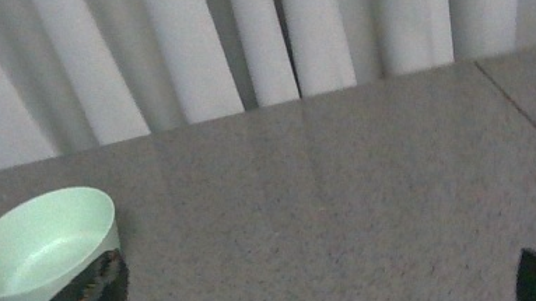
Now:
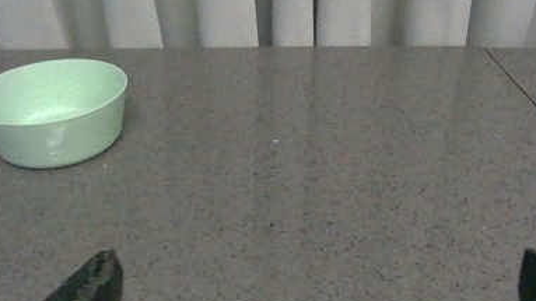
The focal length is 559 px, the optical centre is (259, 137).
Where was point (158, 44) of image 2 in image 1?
[145, 131]
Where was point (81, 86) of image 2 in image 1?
[73, 214]
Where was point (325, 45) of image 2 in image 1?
[310, 94]
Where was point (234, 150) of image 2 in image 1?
[236, 257]
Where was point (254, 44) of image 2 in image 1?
[239, 109]
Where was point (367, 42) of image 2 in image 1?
[352, 81]
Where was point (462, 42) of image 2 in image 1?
[450, 58]
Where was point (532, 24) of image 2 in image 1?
[518, 24]
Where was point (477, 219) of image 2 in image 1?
[495, 297]
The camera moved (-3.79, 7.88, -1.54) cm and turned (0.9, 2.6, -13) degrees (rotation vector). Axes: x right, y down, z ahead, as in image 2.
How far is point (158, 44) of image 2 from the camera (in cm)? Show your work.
Match in image 1: (145, 131)
Lens distortion: small
Corrected for the turn = (145, 131) rotated by (-0.9, -2.6, 13) degrees = (122, 111)
Disparity in y = 111 - 44 = 67 px
Pixels from centre = 111 - 137 = -26 px
Depth = (focal length * move down - pixels from centre * move ahead) / disparity = (559 * 7.88 - (-26) * (-1.54)) / 67 = (4404.92 - 40.04) / 67 = 4364.88 / 67 = 65.1 cm
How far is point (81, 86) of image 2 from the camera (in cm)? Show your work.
Match in image 1: (73, 214)
Lens distortion: small
Corrected for the turn = (73, 214) rotated by (-0.9, -2.6, 13) degrees = (30, 177)
Disparity in y = 177 - 86 = 91 px
Pixels from centre = 177 - 137 = 40 px
Depth = (focal length * move down - pixels from centre * move ahead) / disparity = (559 * 7.88 - 40 * (-1.54)) / 91 = (4404.92 - (-61.6)) / 91 = 4466.52 / 91 = 49.1 cm
